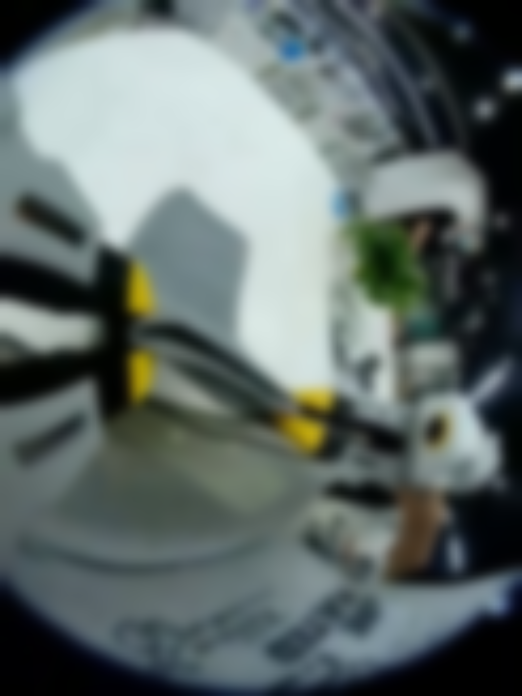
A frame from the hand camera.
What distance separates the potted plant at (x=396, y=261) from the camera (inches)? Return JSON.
{"answer_in": 24.0}
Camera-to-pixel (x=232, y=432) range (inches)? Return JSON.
{"answer_in": 13.0}
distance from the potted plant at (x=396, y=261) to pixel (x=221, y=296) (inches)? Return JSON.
{"answer_in": 23.3}
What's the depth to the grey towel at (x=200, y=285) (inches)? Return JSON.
{"answer_in": 13.0}
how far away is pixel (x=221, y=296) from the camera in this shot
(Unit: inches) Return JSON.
{"answer_in": 14.1}
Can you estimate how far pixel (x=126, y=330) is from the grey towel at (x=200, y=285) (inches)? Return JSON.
{"answer_in": 10.1}
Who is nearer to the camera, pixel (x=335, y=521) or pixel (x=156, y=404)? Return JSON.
{"answer": "pixel (x=156, y=404)"}
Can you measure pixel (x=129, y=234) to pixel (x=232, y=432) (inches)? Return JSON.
{"answer_in": 12.4}
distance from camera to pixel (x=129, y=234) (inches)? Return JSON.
{"answer_in": 9.5}
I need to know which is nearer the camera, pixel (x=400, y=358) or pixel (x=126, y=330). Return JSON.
{"answer": "pixel (x=126, y=330)"}
